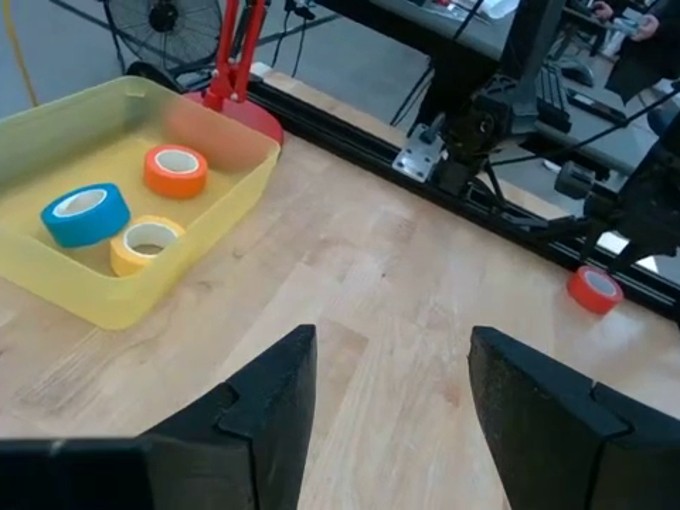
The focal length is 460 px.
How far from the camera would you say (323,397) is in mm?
356

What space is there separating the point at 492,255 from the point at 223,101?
396 mm

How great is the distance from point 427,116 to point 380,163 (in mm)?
301

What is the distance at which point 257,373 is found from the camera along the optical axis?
0.079m

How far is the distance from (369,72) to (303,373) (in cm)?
357.2

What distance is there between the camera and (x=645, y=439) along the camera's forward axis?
55 mm

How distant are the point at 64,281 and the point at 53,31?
2883 mm

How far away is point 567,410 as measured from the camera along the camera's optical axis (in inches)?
2.55

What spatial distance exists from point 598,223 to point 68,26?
3.079 m

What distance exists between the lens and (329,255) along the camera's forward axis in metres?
0.483

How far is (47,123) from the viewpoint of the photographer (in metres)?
0.415

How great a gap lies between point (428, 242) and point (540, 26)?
27.6 cm

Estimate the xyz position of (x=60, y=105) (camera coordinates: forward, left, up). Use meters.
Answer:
(0.420, 0.255, 0.136)

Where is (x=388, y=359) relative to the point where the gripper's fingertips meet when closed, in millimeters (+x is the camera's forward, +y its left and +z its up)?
(295, -31, -72)

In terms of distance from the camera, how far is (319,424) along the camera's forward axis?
0.338 m

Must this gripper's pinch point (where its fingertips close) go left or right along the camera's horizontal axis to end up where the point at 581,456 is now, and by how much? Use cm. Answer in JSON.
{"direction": "right", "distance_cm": 2.1}

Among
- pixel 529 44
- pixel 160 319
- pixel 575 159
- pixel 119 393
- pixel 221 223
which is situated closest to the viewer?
pixel 119 393

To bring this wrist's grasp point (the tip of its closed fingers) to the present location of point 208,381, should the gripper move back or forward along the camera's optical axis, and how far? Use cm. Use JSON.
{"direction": "forward", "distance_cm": 22.6}

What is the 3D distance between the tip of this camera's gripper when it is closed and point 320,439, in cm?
24.9

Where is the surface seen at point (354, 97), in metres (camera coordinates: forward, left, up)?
(2.969, -0.097, 1.018)

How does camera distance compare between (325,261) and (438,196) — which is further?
(438,196)

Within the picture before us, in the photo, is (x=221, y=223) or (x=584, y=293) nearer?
(x=221, y=223)

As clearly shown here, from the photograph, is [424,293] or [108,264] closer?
[108,264]

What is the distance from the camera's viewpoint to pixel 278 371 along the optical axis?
0.080 m

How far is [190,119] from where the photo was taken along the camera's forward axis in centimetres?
50.4

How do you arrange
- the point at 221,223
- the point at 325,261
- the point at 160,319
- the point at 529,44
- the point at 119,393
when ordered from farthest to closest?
the point at 529,44 → the point at 325,261 → the point at 221,223 → the point at 160,319 → the point at 119,393

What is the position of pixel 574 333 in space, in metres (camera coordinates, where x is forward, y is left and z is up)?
(0.519, -0.269, -0.090)
